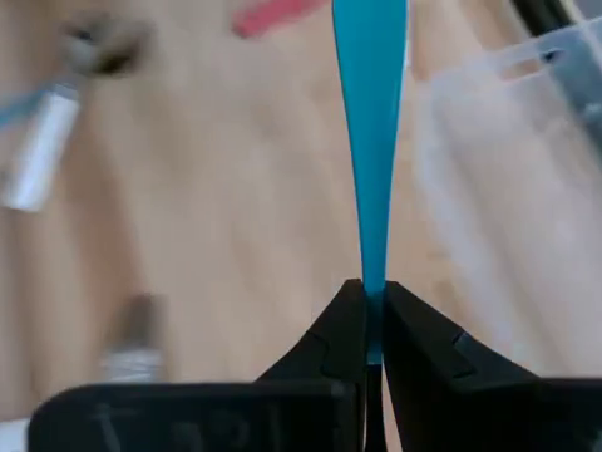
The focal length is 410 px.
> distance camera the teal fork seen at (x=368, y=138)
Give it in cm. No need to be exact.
8
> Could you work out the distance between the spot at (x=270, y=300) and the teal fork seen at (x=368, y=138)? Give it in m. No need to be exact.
0.19
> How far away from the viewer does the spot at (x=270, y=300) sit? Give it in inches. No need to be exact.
10
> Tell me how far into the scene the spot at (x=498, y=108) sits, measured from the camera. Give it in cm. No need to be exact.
27
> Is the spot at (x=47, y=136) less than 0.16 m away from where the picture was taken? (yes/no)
No
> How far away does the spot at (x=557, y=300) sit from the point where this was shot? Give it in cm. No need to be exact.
23
